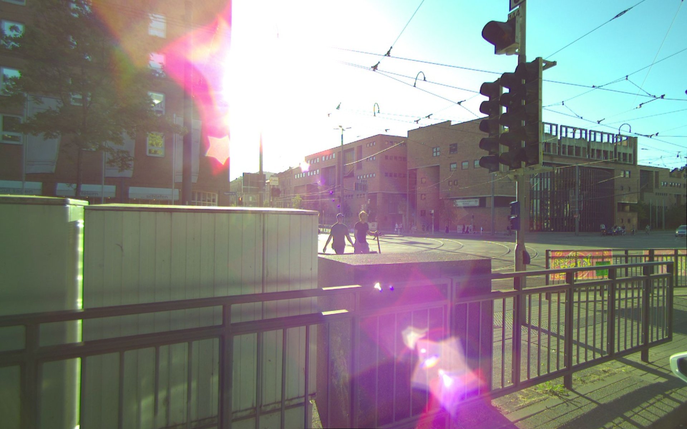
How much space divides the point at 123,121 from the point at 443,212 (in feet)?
183

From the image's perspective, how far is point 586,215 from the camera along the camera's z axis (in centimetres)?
6625

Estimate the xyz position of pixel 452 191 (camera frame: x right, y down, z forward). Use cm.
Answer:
(2065, -469, 6830)

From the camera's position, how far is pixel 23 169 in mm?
18169

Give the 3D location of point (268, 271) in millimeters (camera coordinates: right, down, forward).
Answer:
(-2349, 1576, 10631)

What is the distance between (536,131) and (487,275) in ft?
21.7

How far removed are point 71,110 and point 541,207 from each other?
6994 cm

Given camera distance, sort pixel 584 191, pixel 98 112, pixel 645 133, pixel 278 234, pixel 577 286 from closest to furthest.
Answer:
pixel 278 234 → pixel 577 286 → pixel 98 112 → pixel 645 133 → pixel 584 191

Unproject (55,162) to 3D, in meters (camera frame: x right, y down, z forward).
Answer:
(-18.53, -3.35, 22.51)

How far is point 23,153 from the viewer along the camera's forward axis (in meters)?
18.2

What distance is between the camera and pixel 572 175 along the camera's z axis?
65621mm

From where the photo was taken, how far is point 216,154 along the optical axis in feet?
89.4

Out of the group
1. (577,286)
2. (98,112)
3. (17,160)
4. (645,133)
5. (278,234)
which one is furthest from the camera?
(17,160)

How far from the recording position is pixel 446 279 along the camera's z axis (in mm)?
9593

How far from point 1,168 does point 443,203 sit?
56.0 meters

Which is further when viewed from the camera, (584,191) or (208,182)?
(584,191)

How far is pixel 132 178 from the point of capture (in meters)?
24.6

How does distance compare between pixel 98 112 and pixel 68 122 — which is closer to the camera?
pixel 68 122

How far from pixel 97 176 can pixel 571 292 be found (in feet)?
88.7

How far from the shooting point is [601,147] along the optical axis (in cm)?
7303

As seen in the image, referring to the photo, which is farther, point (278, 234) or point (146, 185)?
point (146, 185)

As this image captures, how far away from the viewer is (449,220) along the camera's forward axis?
205 feet

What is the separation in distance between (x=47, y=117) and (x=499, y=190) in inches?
2454
